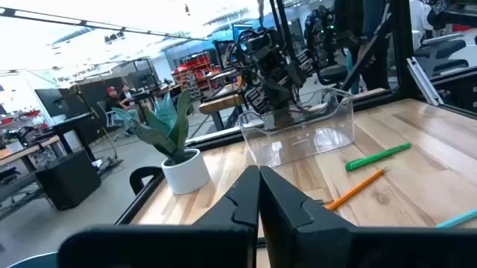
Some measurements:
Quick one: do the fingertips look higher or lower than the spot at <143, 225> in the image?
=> The fingertips are higher in the image.
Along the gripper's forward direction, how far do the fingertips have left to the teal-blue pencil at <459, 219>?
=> I'd say 13.6 centimetres.
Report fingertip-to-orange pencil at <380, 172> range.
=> The fingertips are 37.7 centimetres from the orange pencil at <380, 172>.
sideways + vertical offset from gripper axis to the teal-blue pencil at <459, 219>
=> To line the gripper up with the teal-blue pencil at <459, 219> in its own frame, it should move 24.8 centimetres to the right and 13.4 centimetres down.
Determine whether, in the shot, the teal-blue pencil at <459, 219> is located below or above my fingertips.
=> In the shot, the teal-blue pencil at <459, 219> is below the fingertips.
